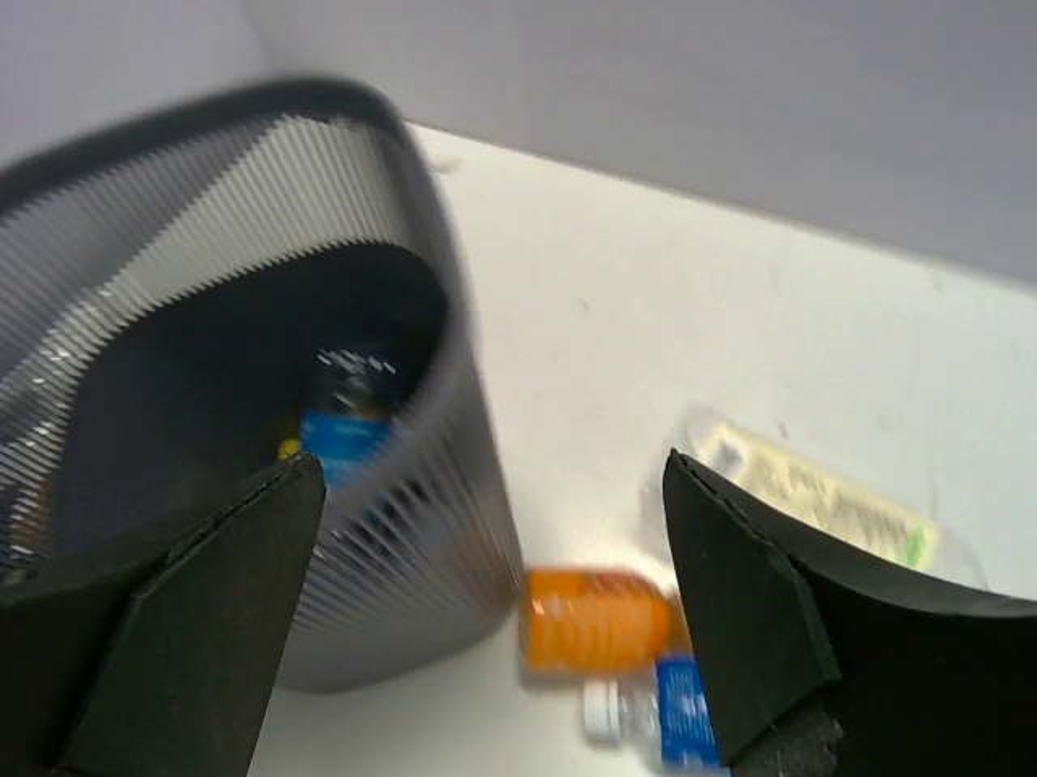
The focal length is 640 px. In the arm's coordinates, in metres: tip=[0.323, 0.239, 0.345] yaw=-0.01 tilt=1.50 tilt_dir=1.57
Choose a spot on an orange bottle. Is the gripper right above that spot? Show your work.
Orange bottle: pixel (592, 622)
Where the gripper would land: (579, 696)
Offset right in the image ≈ 0.011 m
Offset up in the image ≈ 0.035 m
Image right, in the arm's axes = (cos(yaw), sin(yaw)) = (cos(-0.01), sin(-0.01)) = (1.000, -0.010)
Image up, in the arm's axes = (-sin(yaw), cos(yaw)) = (0.010, 1.000)
Move = offset right × image right + offset up × image up = 0.011 × (1.000, -0.010) + 0.035 × (0.010, 1.000) = (0.011, 0.035) m
Goal = tip + move = (0.323, 0.239) + (0.011, 0.035) = (0.334, 0.274) m
Length of the move = √(0.011² + 0.035²) = 0.037 m
Lined up (within 0.02 m)? 0.037 ≥ 0.02, so no
